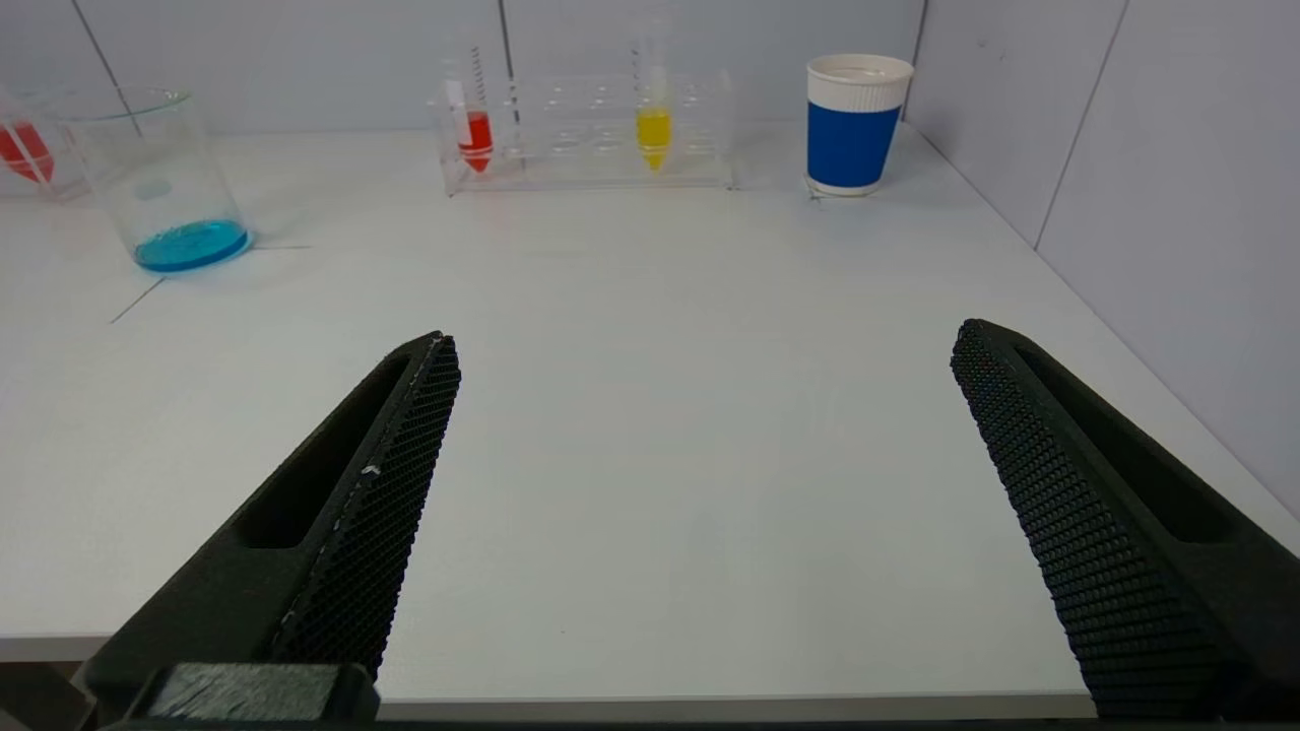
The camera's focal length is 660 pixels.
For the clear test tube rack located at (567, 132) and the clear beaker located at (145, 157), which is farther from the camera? clear test tube rack
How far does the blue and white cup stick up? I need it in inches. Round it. 4
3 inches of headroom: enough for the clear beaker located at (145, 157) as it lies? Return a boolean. false
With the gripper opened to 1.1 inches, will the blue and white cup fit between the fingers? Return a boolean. false
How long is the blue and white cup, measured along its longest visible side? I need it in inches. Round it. 4
